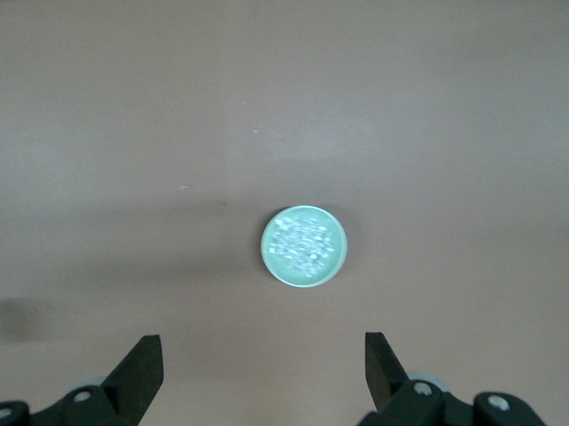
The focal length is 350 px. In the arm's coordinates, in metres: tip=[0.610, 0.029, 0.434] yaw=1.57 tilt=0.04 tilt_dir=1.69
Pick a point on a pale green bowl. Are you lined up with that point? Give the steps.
Pale green bowl: at (303, 241)
Spot straight below the gripper: (268, 224)
Offset right in the image ≈ 0.059 m
Offset up in the image ≈ -0.034 m
Image right, in the arm's axes = (cos(yaw), sin(yaw)) = (cos(1.57), sin(1.57)) = (0.001, 1.000)
Image up, in the arm's axes = (-sin(yaw), cos(yaw)) = (-1.000, 0.001)
Move = offset right · image right + offset up · image up = 0.059 · (0.001, 1.000) + (-0.034) · (-1.000, 0.001) = (0.034, 0.059) m
Target = tip + move = (0.610, 0.029) + (0.034, 0.059) = (0.644, 0.088) m
Distance to move = √(0.034² + 0.059²) = 0.068 m
Lined up (within 0.02 m)? 0.068 ≥ 0.02, so no
